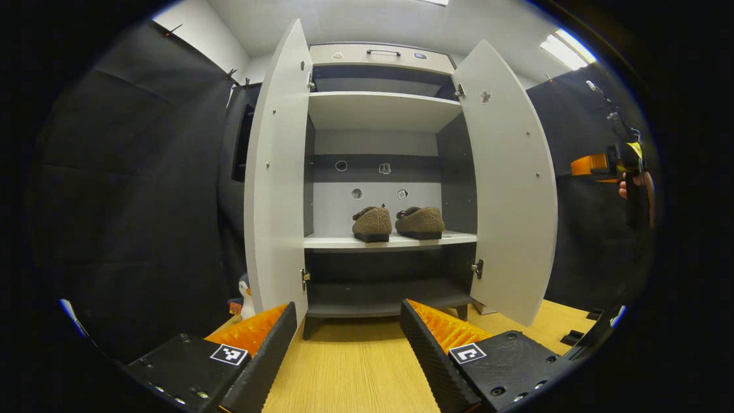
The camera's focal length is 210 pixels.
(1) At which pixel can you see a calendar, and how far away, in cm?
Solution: No calendar in view, so I can't say.
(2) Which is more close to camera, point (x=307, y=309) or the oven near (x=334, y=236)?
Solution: This photo doesn't show any oven.
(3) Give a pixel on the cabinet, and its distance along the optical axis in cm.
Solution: (x=381, y=61), 53.1 centimeters
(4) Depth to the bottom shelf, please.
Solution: In camera coordinates, the bottom shelf has a depth of 55.4 centimeters.
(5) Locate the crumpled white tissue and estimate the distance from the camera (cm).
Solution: I can't see the crumpled white tissue here.
